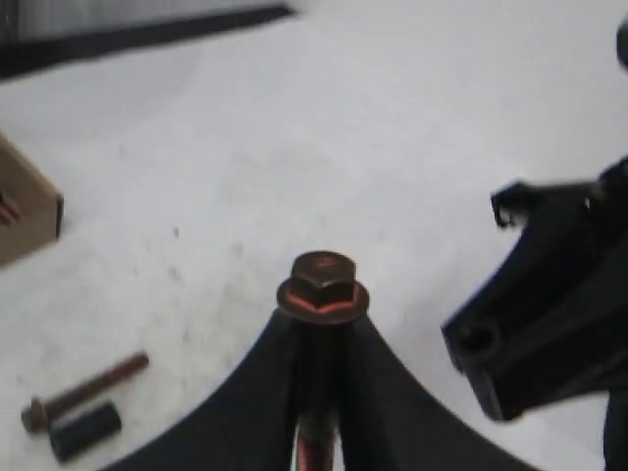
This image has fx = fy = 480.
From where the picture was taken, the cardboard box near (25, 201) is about 13.8 inches away.
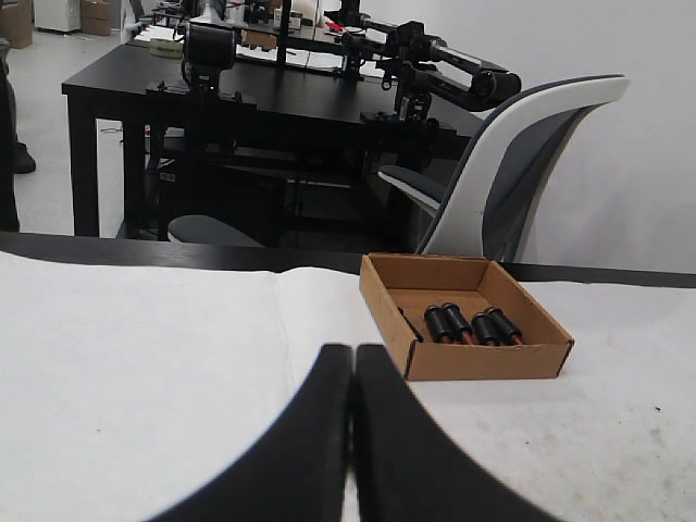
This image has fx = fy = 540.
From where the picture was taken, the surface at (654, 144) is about 41.9 inches away.
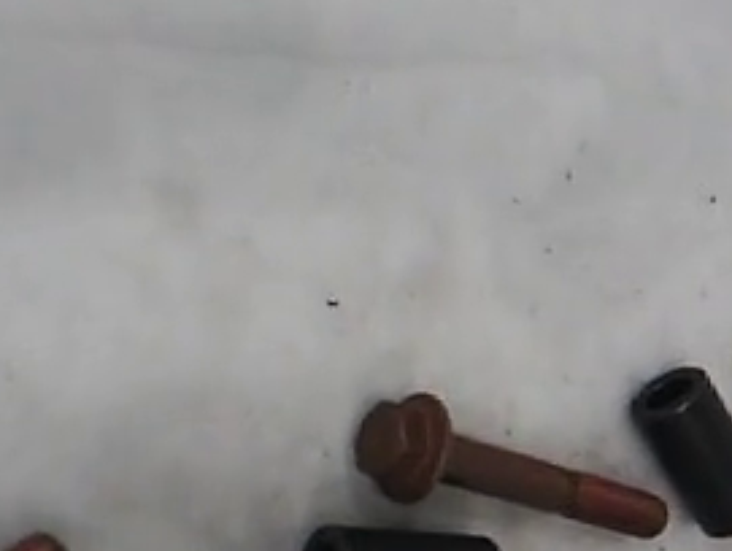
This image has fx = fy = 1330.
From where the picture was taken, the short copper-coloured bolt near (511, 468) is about 9.8 inches away.
